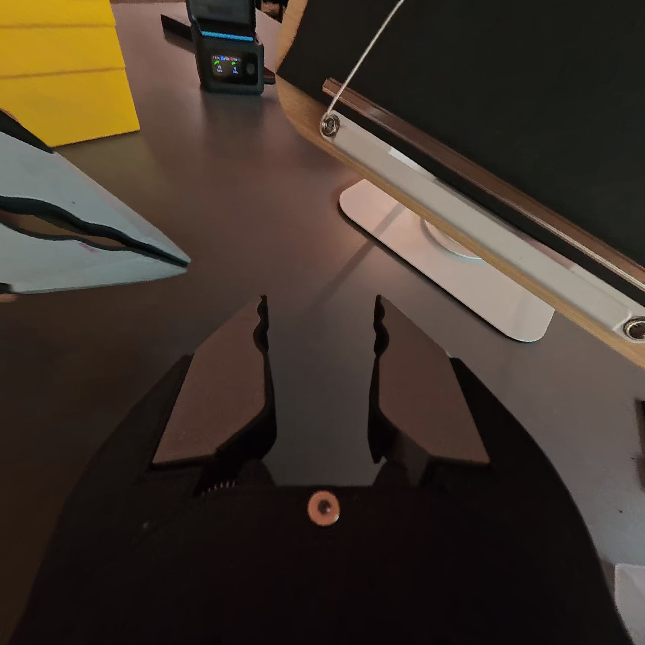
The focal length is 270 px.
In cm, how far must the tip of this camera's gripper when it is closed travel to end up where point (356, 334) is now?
6.1

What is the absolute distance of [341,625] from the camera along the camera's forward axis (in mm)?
38

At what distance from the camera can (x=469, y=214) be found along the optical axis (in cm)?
14.1

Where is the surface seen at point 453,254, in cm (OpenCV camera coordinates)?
(12.7, -6.6, 26.3)

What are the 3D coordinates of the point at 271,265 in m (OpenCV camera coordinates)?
(-0.041, -0.046, 0.220)

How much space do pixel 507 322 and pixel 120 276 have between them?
0.903ft

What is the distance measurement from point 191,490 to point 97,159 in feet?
1.023

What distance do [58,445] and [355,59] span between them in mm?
268

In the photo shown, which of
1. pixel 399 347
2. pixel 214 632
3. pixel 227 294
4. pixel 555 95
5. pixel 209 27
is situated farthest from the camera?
pixel 209 27

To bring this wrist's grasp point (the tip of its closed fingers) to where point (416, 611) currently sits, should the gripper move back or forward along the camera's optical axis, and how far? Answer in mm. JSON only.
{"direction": "back", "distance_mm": 114}

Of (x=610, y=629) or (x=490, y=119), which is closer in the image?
(x=610, y=629)

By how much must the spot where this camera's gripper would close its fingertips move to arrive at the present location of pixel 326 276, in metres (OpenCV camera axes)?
(0.004, -0.024, 0.072)

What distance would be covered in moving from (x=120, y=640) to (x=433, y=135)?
0.687 feet

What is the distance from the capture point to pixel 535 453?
0.208 feet

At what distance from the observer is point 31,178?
106 mm

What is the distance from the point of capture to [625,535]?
16.6cm

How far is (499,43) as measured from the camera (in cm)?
13.2

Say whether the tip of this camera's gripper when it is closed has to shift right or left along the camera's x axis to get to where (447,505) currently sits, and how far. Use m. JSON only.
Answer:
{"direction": "right", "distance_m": 0.024}

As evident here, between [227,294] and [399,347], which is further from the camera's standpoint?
[227,294]

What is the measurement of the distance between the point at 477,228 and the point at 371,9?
13.7 centimetres

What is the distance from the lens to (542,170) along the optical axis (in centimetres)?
13.7

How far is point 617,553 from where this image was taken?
6.32 inches

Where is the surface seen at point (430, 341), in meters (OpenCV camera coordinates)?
(0.040, 0.007, 0.100)

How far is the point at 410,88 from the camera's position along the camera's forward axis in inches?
6.00

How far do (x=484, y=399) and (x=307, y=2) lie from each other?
24.1 cm

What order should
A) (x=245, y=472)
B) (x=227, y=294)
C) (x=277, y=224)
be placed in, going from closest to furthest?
(x=245, y=472)
(x=227, y=294)
(x=277, y=224)

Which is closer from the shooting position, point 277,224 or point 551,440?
point 551,440
